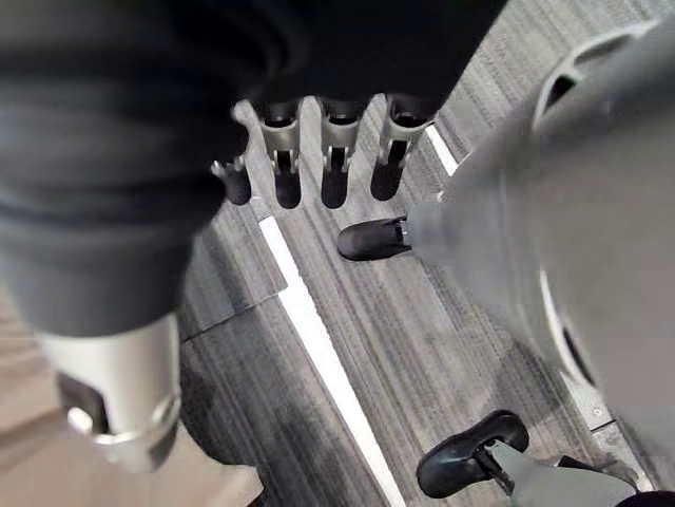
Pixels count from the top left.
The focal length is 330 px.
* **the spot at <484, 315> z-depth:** 569 millimetres
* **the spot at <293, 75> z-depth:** 67 millimetres
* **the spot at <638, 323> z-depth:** 84 millimetres
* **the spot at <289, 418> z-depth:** 592 millimetres
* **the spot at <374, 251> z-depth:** 563 millimetres
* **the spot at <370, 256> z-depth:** 571 millimetres
